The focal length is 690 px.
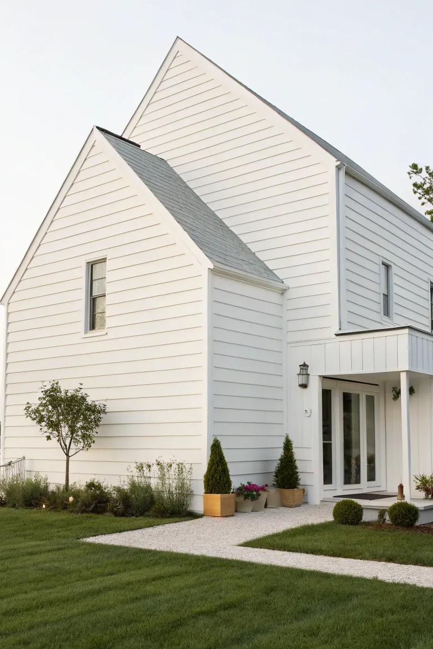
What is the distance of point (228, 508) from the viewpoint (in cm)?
1229

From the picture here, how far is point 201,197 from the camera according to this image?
1715cm

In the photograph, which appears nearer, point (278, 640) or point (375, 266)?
point (278, 640)

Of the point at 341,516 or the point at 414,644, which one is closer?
the point at 414,644

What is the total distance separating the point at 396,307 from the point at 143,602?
12.6m

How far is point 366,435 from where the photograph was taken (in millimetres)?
15627

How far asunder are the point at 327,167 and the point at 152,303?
4.81 m

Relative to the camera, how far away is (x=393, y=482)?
626 inches

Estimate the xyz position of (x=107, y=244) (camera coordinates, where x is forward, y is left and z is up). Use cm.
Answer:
(1532, 242, 178)

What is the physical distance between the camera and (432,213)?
10487 millimetres

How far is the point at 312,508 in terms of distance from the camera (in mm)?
13261

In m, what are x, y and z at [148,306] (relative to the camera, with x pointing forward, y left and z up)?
(14.23, 1.41, 0.38)

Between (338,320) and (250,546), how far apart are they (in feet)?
20.2

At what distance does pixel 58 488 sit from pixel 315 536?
6157 millimetres

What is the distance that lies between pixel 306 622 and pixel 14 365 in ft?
43.0

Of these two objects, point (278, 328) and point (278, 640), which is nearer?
point (278, 640)

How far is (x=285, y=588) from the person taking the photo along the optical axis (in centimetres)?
671

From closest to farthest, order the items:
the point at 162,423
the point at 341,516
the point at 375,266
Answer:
the point at 341,516 < the point at 162,423 < the point at 375,266

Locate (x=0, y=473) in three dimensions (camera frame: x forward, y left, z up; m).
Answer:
(16.52, 5.25, -3.61)

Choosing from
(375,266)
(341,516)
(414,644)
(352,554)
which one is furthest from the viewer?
(375,266)

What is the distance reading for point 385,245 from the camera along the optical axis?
16.8 m

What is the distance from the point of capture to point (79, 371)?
15.4 metres

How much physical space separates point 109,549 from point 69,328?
7.70 m
